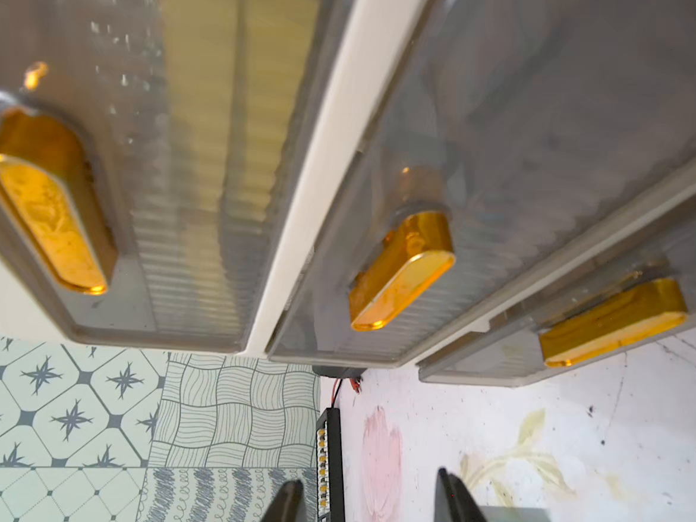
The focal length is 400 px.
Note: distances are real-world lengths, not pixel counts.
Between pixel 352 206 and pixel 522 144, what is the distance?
0.130ft

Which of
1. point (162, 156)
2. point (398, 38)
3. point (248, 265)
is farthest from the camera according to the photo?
point (248, 265)

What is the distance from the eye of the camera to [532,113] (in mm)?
75

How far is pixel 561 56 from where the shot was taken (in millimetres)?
66

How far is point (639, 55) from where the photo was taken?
2.55 inches

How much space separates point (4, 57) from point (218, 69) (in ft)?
0.11

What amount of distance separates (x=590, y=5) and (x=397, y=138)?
1.44 inches

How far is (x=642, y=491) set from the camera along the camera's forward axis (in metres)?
0.16

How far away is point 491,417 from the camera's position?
257 mm

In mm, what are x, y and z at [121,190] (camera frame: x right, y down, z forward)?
(-51, -15, 93)

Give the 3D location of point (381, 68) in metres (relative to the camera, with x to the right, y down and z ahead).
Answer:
(0.006, -0.031, 0.069)

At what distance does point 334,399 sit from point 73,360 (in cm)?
41.0

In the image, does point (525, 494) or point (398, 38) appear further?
point (525, 494)

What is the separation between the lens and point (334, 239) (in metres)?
0.11

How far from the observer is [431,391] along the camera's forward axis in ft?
1.09

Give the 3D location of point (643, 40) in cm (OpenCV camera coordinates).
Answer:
(4.7, -3.3, 6.3)

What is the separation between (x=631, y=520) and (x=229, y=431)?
59.9cm

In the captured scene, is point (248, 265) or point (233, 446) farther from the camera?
point (233, 446)

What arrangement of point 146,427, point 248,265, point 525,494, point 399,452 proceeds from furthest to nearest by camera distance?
point 146,427
point 399,452
point 525,494
point 248,265

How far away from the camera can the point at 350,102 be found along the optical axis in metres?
0.07

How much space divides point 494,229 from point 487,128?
0.03 meters

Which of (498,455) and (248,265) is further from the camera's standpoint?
(498,455)

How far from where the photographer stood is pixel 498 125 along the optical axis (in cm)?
7.8
